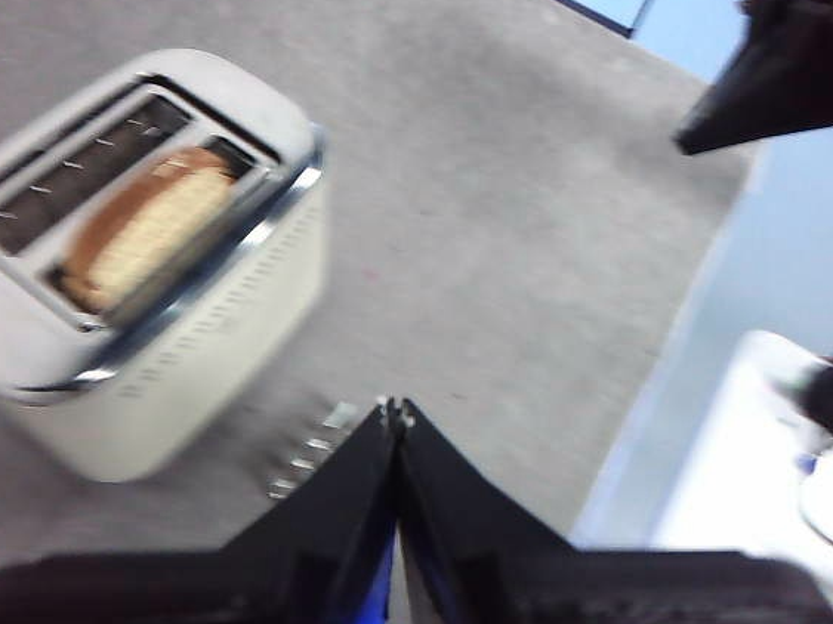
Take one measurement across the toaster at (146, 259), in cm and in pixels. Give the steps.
True size ≈ 22.9 cm
Opposite edges: (15, 135), (261, 368)
Size in the image = √((261 - 15)² + (368 - 135)²) = 339 px
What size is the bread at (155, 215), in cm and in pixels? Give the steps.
True size ≈ 11.0 cm
Opposite edges: (67, 293), (220, 159)
Size in the image = √((220 - 67)² + (293 - 159)²) = 203 px
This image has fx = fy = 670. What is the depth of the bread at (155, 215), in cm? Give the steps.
Distance = focal length × true size / size in the image = 670 × 11.0 / 203 = 36.3 cm
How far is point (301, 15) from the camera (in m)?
0.77
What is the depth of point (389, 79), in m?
0.73
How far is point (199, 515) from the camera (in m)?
0.49
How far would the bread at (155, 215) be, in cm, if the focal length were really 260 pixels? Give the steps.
Distance = focal length × true size / size in the image = 260 × 11.0 / 203 = 14.1 cm
